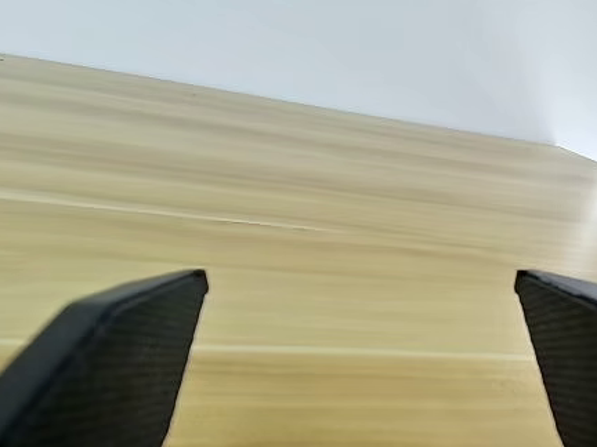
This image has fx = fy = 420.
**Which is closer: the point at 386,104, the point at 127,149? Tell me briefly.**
It looks like the point at 127,149 is nearer.

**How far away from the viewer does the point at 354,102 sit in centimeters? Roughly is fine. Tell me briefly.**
Somewhere near 65 cm.

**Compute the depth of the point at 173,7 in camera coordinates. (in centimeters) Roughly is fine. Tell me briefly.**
57 cm.

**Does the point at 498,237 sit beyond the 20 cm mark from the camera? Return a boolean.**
true

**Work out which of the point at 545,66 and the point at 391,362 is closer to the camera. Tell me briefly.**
The point at 391,362 is closest.

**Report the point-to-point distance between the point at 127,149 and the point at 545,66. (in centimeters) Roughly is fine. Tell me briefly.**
Around 64 cm, point to point.

